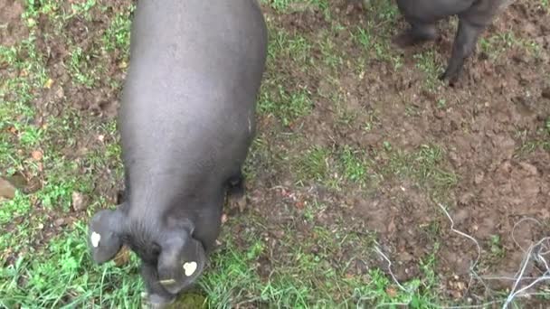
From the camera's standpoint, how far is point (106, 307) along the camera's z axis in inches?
135

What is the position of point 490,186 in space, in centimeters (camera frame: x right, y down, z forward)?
(137, 20, 396)

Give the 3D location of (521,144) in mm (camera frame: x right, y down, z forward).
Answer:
(1628, -69, 4117)

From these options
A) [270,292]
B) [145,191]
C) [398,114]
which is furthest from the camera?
[398,114]

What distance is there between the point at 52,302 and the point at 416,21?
282 cm

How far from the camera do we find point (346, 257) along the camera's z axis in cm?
374

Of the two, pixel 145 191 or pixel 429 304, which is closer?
pixel 145 191

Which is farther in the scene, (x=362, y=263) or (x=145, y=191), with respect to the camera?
(x=362, y=263)

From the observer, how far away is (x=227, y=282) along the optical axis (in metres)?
3.54

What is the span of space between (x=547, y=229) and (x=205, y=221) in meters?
2.14

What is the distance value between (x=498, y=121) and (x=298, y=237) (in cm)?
159

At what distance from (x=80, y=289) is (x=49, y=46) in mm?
1753

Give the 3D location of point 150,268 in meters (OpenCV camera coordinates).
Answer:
(-0.59, 0.54, 2.96)

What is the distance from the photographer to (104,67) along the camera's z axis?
13.8ft

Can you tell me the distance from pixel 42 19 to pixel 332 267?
8.59 feet

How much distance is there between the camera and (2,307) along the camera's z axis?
339 cm

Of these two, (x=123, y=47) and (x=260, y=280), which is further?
(x=123, y=47)

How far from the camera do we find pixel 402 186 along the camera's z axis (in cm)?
397

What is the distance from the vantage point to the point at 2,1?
4.36 metres

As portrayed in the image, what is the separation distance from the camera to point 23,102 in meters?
4.07

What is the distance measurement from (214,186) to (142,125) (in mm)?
485

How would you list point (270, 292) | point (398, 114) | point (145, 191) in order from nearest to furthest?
1. point (145, 191)
2. point (270, 292)
3. point (398, 114)

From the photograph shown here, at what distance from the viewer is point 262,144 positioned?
4.03 meters
